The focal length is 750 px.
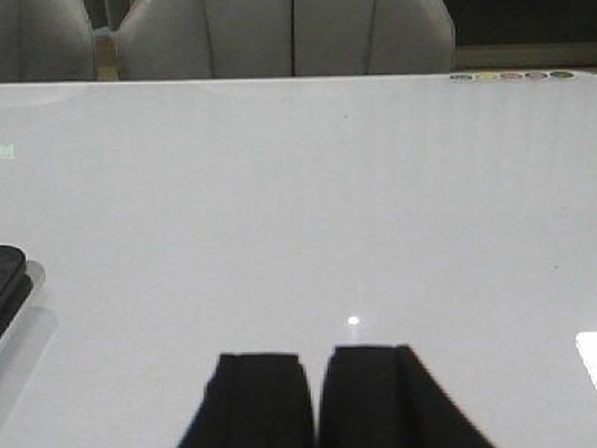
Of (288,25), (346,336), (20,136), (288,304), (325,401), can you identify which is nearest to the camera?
(325,401)

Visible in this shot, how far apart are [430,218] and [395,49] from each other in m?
0.55

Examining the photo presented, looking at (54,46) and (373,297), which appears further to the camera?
(54,46)

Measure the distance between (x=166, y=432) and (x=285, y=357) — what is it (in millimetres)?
263

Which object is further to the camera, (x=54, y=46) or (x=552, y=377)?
(x=54, y=46)

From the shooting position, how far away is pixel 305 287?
0.48 meters

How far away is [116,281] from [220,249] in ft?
0.24

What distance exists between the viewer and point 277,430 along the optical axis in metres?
0.09

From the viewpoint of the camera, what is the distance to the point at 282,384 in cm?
10.2

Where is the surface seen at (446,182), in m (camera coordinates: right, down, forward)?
(0.120, -0.034, 0.606)

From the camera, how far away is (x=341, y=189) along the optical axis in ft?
1.97

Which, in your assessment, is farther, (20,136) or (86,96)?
(86,96)

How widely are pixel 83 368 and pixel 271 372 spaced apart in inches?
12.98

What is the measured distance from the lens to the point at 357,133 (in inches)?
27.76

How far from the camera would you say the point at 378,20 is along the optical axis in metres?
1.07

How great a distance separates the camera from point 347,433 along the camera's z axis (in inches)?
3.72

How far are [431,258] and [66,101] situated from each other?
0.49 meters

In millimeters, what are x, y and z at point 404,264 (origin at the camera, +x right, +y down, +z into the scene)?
(70, 27, 498)

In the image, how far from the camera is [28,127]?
74.4 centimetres

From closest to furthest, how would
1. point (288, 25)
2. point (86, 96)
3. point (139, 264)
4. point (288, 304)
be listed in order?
point (288, 304) → point (139, 264) → point (86, 96) → point (288, 25)

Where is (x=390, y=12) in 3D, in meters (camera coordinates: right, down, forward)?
(0.130, -0.297, 1.049)

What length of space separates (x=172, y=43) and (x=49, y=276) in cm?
65.2

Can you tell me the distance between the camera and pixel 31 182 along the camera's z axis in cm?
63.0
